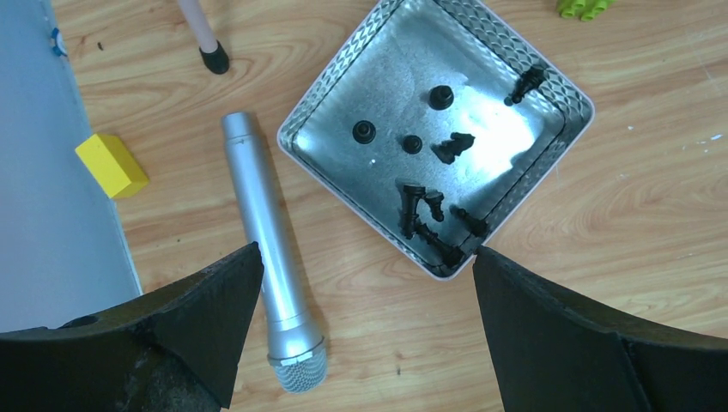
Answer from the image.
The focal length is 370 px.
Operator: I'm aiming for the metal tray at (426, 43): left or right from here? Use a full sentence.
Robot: With the gripper as reference, the metal tray at (426, 43) sits to the right.
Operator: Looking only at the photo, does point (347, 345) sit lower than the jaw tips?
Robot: Yes.
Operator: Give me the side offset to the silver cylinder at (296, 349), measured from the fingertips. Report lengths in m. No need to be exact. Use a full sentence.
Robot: Measured left/right from the fingertips, the silver cylinder at (296, 349) sits 0.06 meters to the left.
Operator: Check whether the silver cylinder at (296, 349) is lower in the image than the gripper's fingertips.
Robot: Yes.
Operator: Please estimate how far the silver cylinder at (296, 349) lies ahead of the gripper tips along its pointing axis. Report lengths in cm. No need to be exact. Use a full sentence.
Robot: The approach depth from the fingertips to the silver cylinder at (296, 349) is about 2 centimeters.
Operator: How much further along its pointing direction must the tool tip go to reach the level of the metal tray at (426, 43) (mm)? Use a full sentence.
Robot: Ignoring sideways offset, the metal tray at (426, 43) is ahead of the fingertips along the gripper's axis by 219 millimeters.
